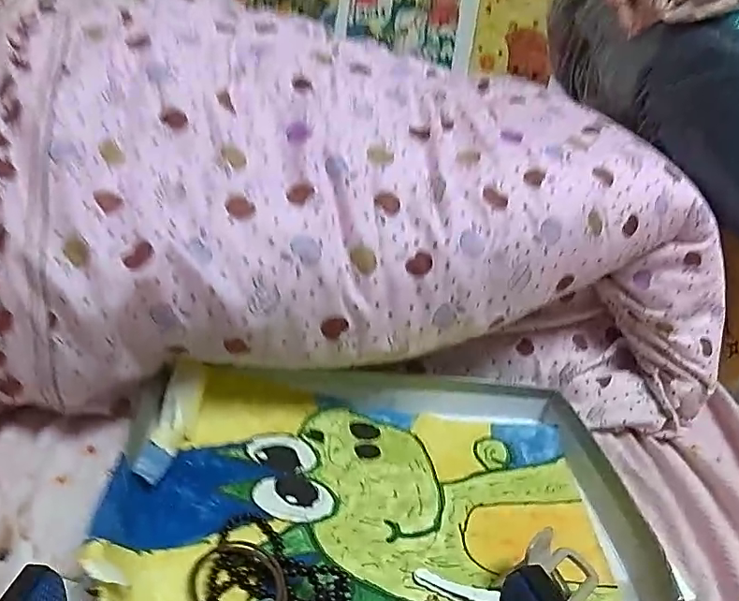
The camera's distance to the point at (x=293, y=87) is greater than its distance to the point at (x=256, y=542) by 10.6 centimetres.
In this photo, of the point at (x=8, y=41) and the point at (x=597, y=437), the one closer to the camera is the point at (x=8, y=41).
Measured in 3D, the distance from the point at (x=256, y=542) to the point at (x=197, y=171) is 24.7 centimetres.
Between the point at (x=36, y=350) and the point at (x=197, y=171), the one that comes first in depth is the point at (x=36, y=350).
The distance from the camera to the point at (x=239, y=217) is 35.9 centimetres.
